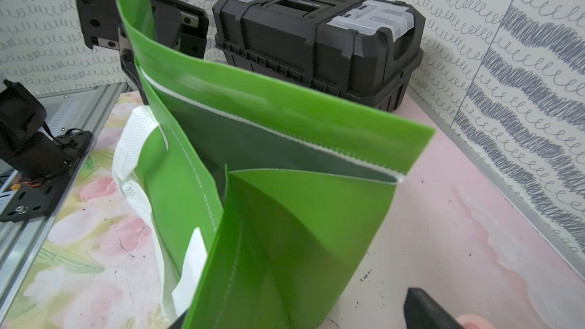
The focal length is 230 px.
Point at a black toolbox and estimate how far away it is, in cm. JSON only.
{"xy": [328, 40], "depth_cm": 34.1}
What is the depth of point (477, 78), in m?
0.41
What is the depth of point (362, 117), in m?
0.07
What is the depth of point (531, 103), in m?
0.33
